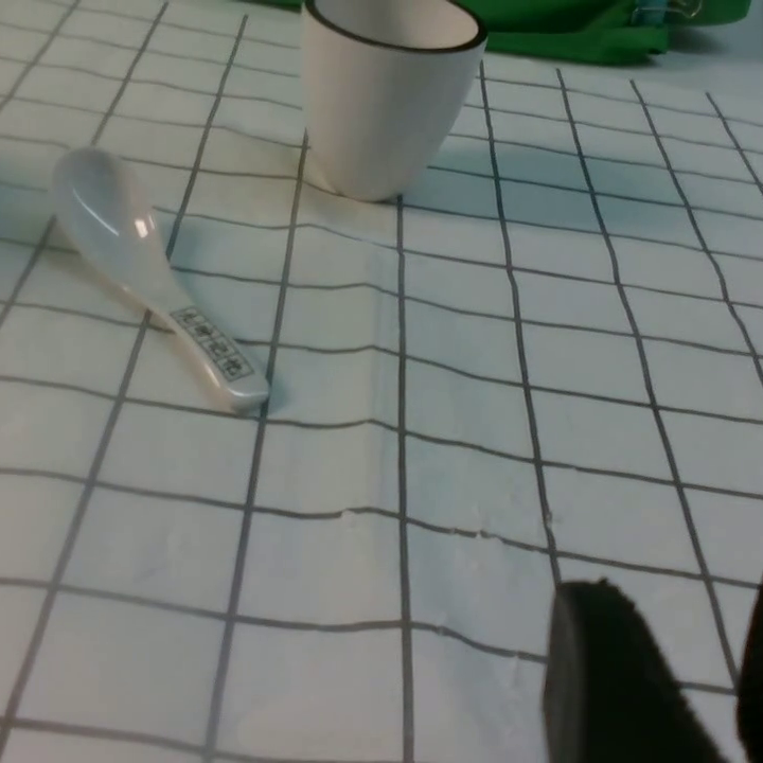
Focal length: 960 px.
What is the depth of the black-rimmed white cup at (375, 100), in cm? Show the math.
Physical size ≈ 6.9 cm
Opposite edges: (304, 100), (465, 100)
Size in the image = 465 - 304 = 161 px
Depth = focal length * physical size / size in the image = 960 * 6.9 / 161 = 41.1 cm
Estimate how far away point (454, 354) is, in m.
0.365
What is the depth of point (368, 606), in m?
0.271
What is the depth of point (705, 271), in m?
0.443
